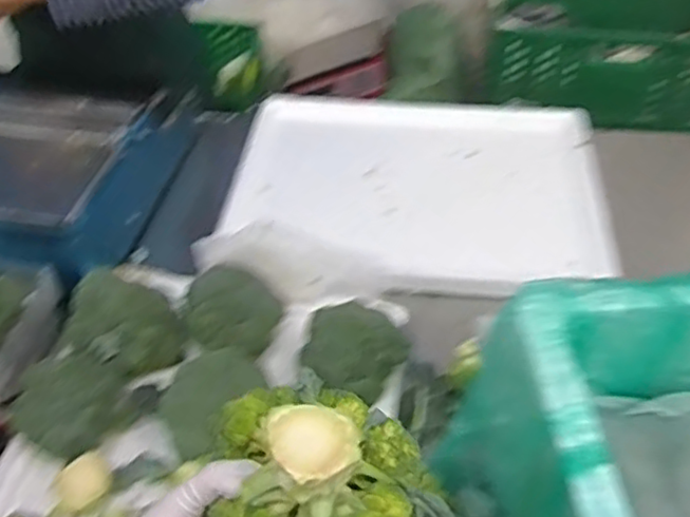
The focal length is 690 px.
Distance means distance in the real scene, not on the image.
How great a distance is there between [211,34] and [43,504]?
4.797 feet

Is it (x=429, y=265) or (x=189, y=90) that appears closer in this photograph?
(x=429, y=265)

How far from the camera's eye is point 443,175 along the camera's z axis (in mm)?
1076

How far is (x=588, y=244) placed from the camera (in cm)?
93.8

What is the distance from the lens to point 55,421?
0.702 m

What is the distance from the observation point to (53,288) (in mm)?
853

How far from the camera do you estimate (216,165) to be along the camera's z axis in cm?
124.7

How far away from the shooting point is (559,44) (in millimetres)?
1551

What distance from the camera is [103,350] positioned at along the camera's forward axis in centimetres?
76.5

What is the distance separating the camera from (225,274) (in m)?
0.814

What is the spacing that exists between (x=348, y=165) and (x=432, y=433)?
0.475m

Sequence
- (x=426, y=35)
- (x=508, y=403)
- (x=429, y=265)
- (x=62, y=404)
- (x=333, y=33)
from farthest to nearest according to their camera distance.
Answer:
(x=333, y=33), (x=426, y=35), (x=429, y=265), (x=62, y=404), (x=508, y=403)

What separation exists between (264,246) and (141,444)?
0.276 meters

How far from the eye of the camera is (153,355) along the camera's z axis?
2.644ft

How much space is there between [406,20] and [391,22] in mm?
75

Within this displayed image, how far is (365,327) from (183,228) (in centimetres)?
49.8

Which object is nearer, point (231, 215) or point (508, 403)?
point (508, 403)

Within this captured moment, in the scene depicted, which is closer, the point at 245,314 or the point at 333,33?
the point at 245,314

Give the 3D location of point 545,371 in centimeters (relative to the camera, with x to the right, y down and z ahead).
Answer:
(16.0, 9.1, 55.2)

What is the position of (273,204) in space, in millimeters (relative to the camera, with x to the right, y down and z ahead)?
(-108, -82, 1035)

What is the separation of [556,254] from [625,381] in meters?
0.317

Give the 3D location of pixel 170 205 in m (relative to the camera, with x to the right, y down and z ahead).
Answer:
(-0.283, -0.087, 1.114)

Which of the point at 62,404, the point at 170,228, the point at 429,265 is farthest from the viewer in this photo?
the point at 170,228
